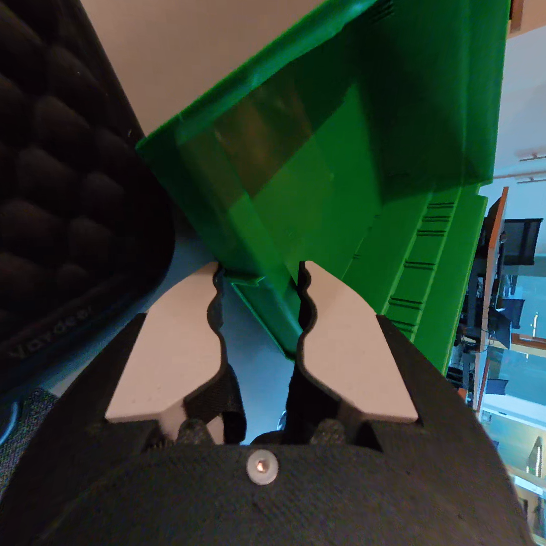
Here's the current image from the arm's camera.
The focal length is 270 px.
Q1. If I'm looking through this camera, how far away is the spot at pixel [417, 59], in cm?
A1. Close to 24.8 cm.

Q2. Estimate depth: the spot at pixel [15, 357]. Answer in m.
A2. 0.078 m from the camera.

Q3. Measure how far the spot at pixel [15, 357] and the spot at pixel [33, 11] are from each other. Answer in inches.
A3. Close to 4.0 in.

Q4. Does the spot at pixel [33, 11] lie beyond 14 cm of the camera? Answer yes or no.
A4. No

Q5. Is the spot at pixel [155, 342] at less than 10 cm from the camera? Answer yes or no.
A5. Yes

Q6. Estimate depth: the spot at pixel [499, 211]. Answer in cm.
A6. 199.6 cm or so.

